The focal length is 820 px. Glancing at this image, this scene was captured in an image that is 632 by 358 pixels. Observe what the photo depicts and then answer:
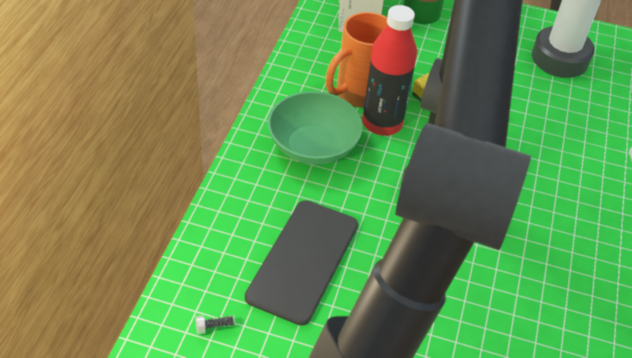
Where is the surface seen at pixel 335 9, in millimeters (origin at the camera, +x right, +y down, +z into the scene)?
(30, -256, 1242)

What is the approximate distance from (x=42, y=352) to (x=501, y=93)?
98.7 cm

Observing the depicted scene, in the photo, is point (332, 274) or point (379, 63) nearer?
point (332, 274)

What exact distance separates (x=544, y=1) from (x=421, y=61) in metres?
1.474

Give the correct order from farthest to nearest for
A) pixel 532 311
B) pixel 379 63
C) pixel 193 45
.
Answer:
pixel 193 45 > pixel 379 63 > pixel 532 311

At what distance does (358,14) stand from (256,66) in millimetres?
1172

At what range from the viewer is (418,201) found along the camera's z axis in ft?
1.466

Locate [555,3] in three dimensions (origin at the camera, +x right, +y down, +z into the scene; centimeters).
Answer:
(68.2, -50.0, 234.1)

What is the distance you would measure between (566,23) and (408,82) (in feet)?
0.891

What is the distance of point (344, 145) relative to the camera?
1.037 m

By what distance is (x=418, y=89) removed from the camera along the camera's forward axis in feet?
3.629

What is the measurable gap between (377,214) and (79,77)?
0.466 metres

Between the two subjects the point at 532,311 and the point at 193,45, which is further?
the point at 193,45

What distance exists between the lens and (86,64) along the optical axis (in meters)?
1.147

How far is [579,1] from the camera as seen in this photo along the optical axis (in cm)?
109.1

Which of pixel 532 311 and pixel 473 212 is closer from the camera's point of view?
pixel 473 212

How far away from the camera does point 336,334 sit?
53.3 cm

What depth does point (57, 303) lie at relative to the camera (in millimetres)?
1262

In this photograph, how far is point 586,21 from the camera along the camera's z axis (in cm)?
111.4

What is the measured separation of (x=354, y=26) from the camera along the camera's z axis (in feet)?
3.523

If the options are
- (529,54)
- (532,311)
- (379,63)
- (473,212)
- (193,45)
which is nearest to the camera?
(473,212)

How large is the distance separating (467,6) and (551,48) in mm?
674

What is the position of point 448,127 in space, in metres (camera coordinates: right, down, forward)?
(0.075, -0.029, 0.469)
